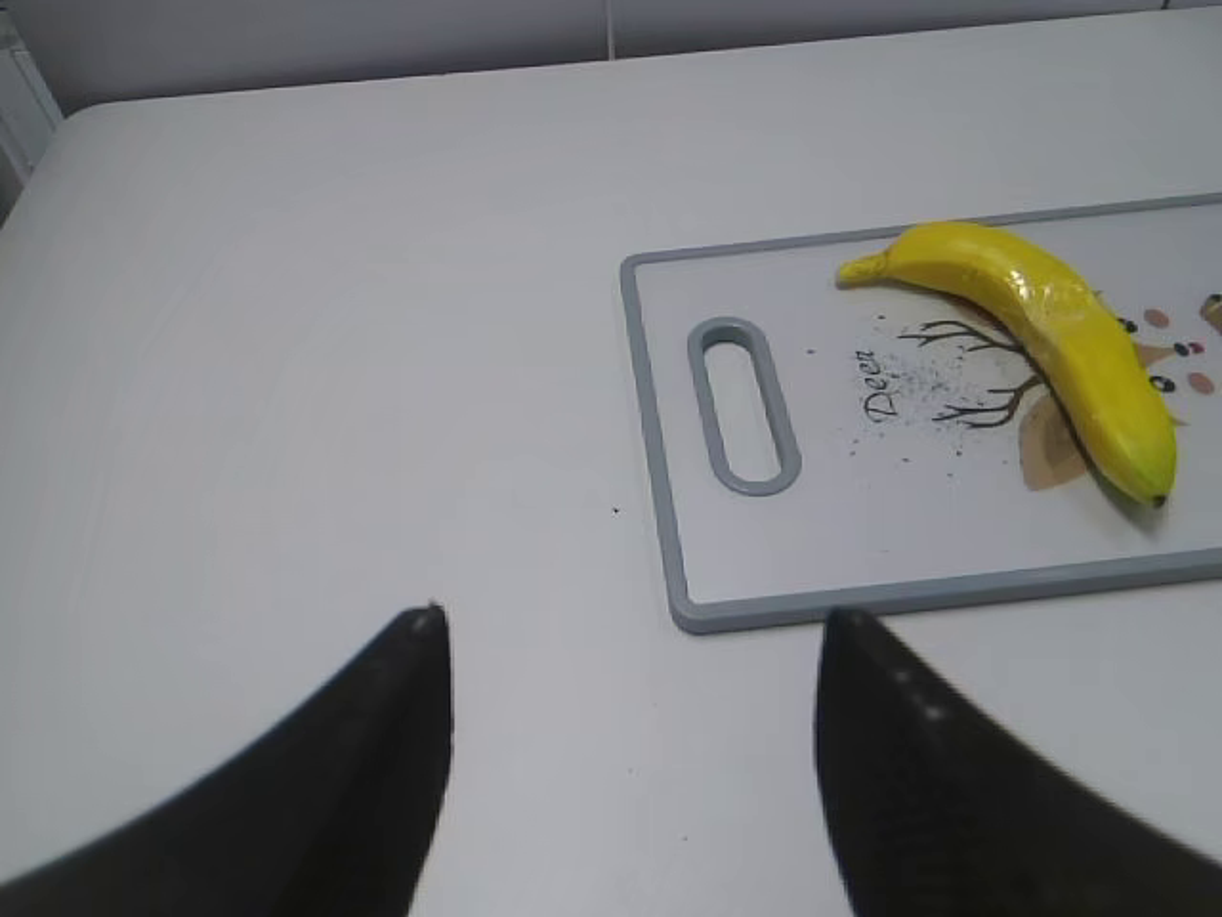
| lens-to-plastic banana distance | 18.1 inches |
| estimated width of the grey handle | 1.6 inches |
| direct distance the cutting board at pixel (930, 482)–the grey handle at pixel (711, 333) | 5.3 inches |
